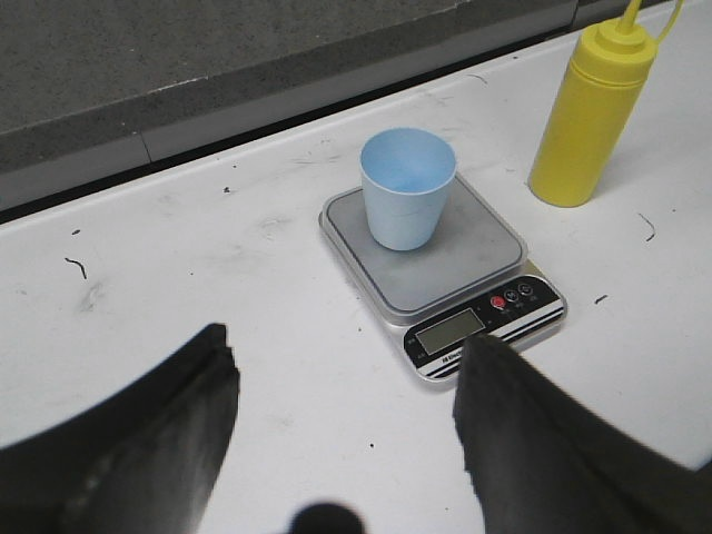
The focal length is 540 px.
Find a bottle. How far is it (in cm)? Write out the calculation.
Location: (612, 60)
Opposite edges: (564, 77), (631, 109)
Size in pixels = √((631 − 564)² + (109 − 77)²) = 74 px
True size ≈ 6.2 cm
Distance from the camera = focal length × true size ÷ size in pixels = 540 × 6.2 ÷ 74 = 45.2 cm
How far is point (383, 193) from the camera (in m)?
0.40
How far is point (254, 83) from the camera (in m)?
0.56
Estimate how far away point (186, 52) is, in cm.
55.3
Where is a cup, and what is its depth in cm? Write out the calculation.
Location: (408, 164)
Opposite edges: (408, 128), (408, 249)
Size in pixels = 249 − 128 = 121 px
True size ≈ 9.9 cm
Distance from the camera = focal length × true size ÷ size in pixels = 540 × 9.9 ÷ 121 = 44.2 cm
